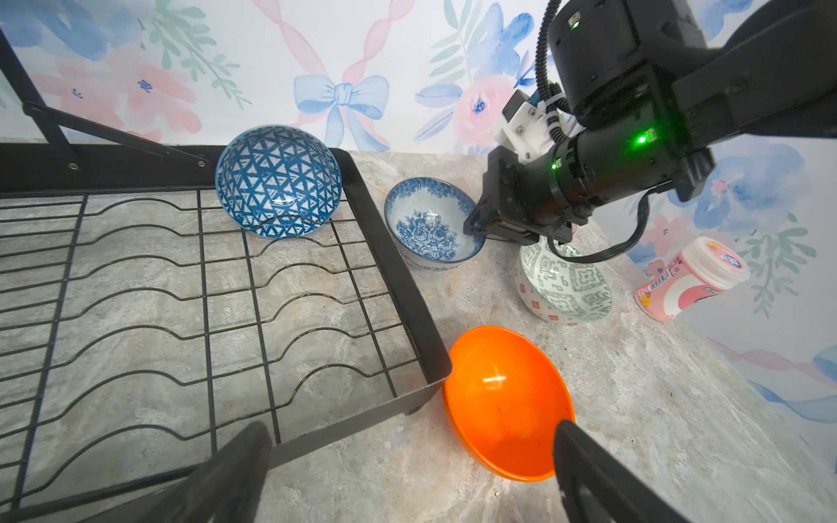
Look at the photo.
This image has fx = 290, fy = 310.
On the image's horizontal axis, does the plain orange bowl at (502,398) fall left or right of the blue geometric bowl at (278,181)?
Right.
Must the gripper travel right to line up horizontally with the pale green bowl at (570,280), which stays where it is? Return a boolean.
True
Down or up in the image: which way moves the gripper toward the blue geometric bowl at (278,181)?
Up.
